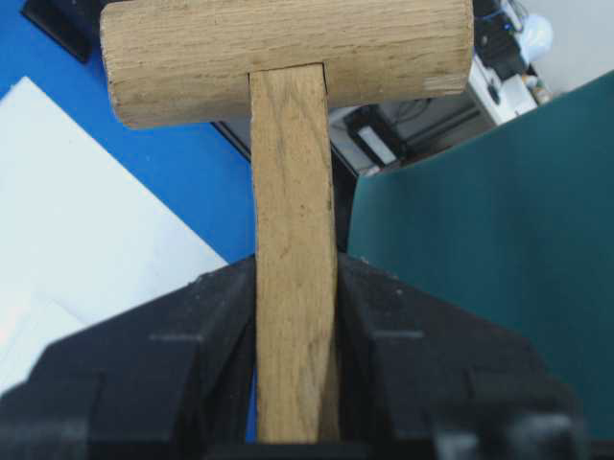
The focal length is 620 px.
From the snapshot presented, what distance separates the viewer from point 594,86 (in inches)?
22.13

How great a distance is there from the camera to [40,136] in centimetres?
42.9

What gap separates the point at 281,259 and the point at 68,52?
435 mm

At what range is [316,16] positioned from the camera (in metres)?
0.15

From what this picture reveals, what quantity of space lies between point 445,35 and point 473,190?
44.9 cm

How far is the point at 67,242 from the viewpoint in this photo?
0.41 m

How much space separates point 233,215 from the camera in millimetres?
579

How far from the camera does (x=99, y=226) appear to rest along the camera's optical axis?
436 millimetres

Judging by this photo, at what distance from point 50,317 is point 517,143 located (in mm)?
432

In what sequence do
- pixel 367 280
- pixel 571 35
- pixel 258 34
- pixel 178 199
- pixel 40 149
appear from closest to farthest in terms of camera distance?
pixel 367 280 → pixel 258 34 → pixel 40 149 → pixel 178 199 → pixel 571 35

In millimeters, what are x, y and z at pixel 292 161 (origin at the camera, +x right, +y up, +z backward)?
(-2, 18, -141)

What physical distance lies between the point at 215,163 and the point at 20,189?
22.5cm

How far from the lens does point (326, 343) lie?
0.13 m

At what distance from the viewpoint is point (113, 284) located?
423 millimetres

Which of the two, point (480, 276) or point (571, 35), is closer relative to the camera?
point (480, 276)

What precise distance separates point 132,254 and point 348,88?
0.33m

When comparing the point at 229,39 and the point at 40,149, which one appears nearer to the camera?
the point at 229,39

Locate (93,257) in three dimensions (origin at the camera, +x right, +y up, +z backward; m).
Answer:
(-0.141, -0.012, -0.420)

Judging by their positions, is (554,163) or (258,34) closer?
(258,34)

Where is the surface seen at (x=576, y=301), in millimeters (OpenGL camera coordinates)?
(184, -42, -419)

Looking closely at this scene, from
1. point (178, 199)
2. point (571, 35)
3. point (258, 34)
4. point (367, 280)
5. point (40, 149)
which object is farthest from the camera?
point (571, 35)

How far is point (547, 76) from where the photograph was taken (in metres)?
1.83

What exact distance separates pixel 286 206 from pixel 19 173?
319 millimetres
